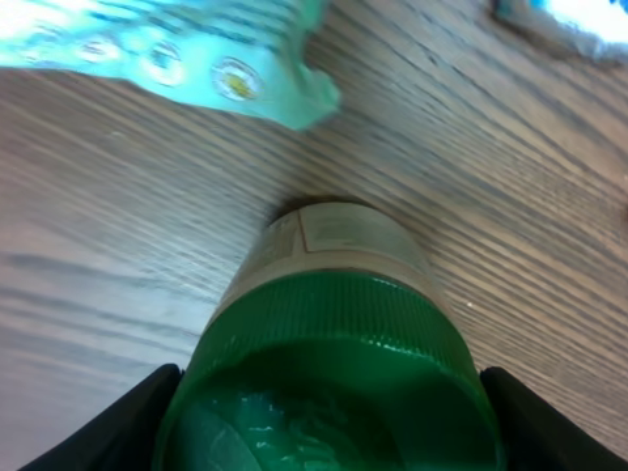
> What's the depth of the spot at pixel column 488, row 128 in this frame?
5.5in
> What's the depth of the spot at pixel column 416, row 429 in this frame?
2.9in
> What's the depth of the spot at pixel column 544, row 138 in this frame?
5.5in
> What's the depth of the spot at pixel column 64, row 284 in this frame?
6.7in
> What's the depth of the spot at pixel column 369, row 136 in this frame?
5.6in
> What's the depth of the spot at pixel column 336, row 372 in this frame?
2.7in
